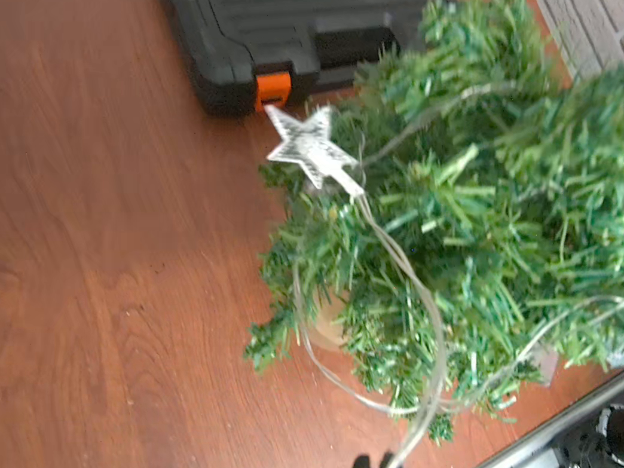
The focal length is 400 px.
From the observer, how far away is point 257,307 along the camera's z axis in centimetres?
42.8

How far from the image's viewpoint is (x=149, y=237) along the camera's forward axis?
0.426 m

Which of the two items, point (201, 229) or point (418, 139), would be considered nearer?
point (418, 139)

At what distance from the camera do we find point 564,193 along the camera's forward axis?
0.502ft

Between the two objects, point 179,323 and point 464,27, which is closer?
point 464,27

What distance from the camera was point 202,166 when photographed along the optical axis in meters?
0.457

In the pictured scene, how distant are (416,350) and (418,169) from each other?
8.1cm

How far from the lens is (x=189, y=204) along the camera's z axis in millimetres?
443

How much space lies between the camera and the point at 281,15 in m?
0.442

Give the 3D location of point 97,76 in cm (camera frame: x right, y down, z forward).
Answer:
(-21.5, -15.2, 46.2)

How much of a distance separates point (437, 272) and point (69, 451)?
0.355 meters

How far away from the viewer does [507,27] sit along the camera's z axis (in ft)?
0.562

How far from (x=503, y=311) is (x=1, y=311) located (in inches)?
15.98

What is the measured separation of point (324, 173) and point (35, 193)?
13.52 inches

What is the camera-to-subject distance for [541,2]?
759 mm

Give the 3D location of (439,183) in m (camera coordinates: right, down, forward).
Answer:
(0.050, -0.018, 0.150)

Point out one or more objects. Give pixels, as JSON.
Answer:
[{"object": "string light", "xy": [312, 147]}]

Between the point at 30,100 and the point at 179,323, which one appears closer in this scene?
the point at 179,323
